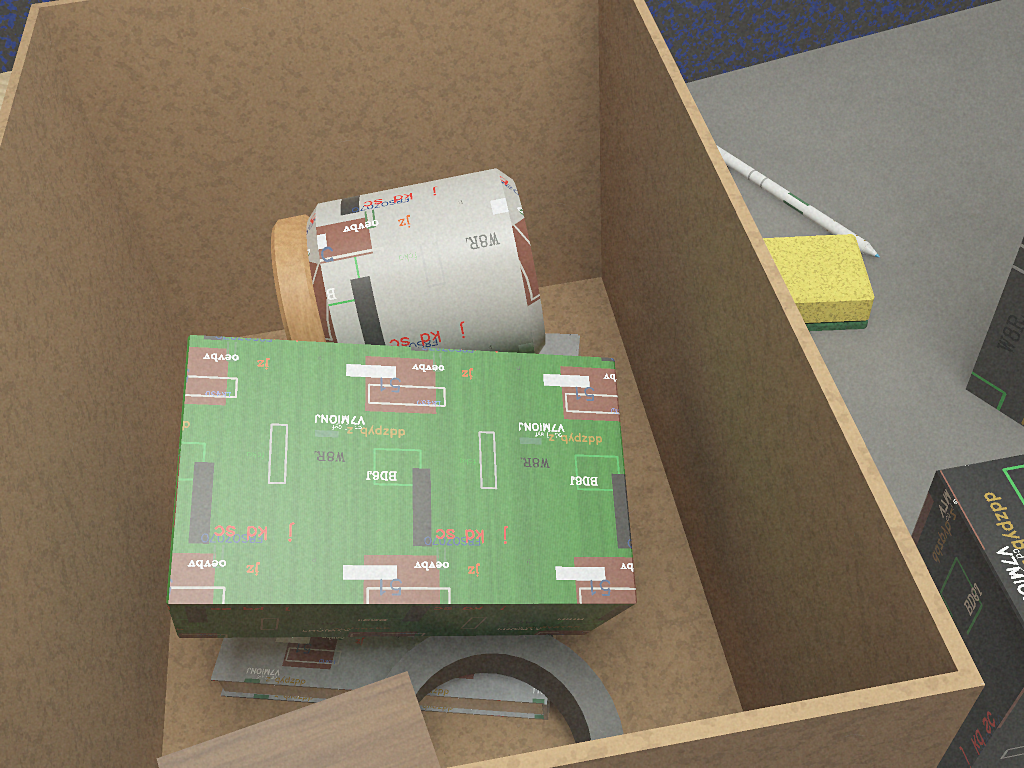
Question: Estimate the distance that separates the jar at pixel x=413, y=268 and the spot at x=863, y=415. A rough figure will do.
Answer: 28cm

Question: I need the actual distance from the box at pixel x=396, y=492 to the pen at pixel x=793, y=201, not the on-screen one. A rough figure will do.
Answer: 40cm

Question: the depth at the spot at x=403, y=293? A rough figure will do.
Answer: 41cm

